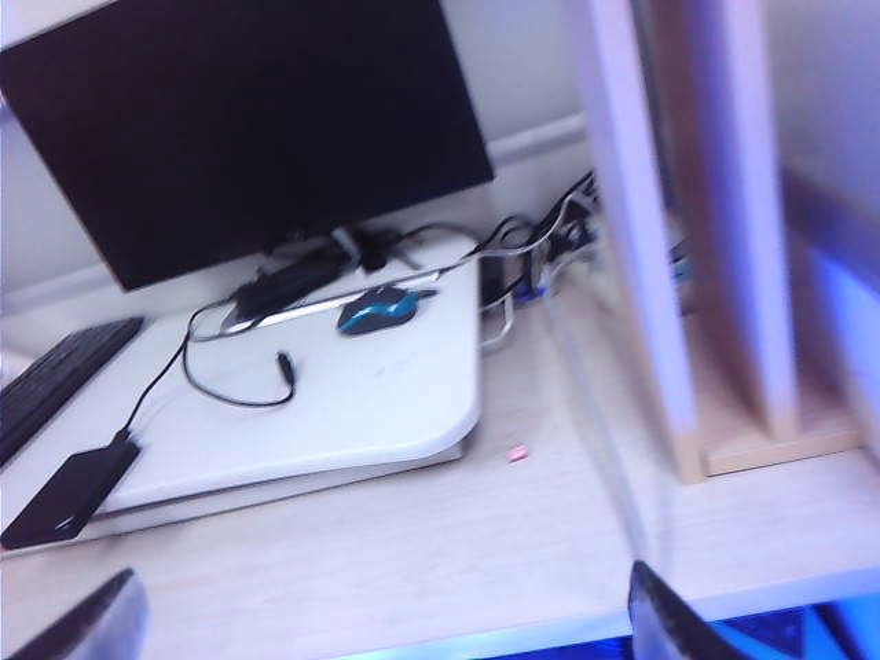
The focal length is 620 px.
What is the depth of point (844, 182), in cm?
36.3
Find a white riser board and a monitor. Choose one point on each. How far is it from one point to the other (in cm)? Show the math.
White riser board: at (400, 399), depth: about 56.3 cm
Monitor: at (249, 124), depth: about 76.5 cm
Difference across the image: about 37.1 cm
Depth difference = 76.5 - 56.3 = 20.2 cm
Distance = sqrt(difference across the image^2 + depth difference^2) = sqrt(37.1^2 + 20.2^2) = 42.2 cm
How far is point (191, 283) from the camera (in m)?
0.965
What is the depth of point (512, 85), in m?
0.840
